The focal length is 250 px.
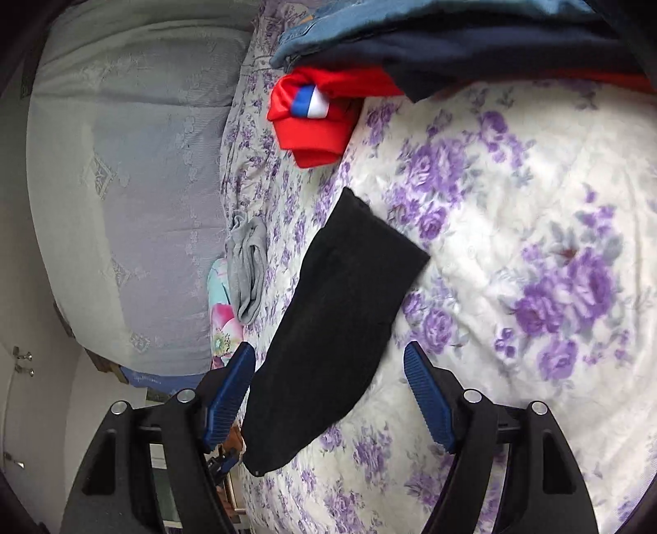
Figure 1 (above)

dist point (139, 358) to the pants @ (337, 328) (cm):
152.9
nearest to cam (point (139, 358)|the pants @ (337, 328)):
pants @ (337, 328)
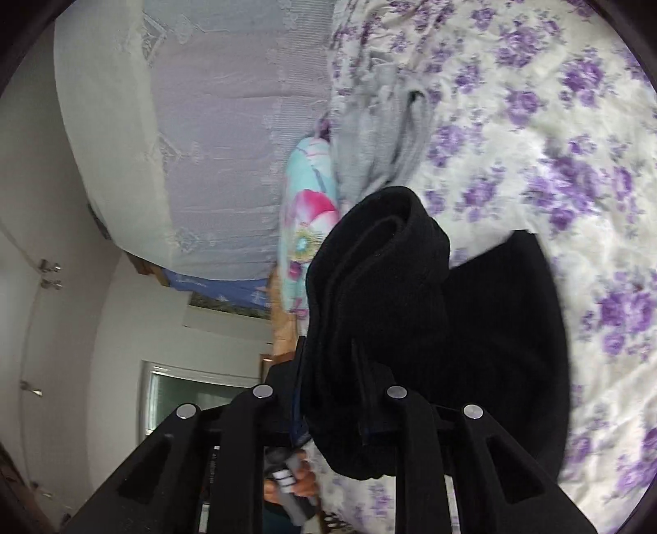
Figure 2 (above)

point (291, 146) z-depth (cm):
70.9
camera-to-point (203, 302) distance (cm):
187.4
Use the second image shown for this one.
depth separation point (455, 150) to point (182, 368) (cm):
140.4
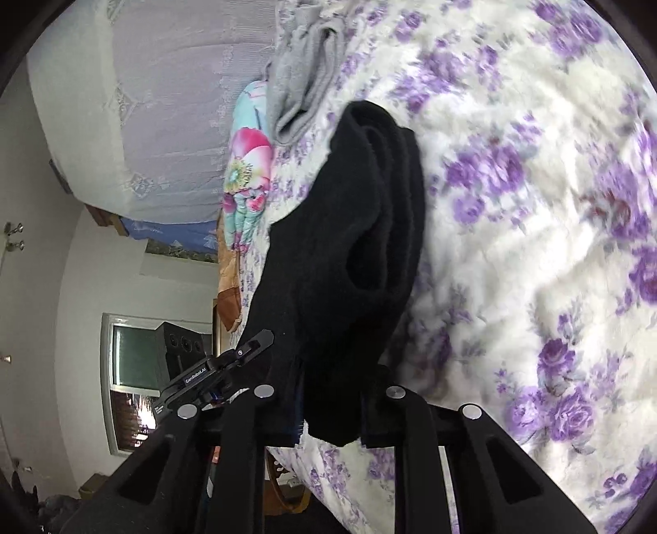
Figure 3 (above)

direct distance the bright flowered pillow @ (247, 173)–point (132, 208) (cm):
101.0
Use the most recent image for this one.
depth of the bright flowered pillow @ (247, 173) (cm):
50.6
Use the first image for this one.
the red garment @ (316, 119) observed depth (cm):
20.4
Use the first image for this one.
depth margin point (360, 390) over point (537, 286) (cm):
10.4
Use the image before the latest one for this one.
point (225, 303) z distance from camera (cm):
187.6
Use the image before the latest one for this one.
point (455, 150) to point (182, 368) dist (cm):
206.2
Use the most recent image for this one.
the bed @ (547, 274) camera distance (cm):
6.5
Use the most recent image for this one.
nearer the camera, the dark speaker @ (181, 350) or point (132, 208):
dark speaker @ (181, 350)
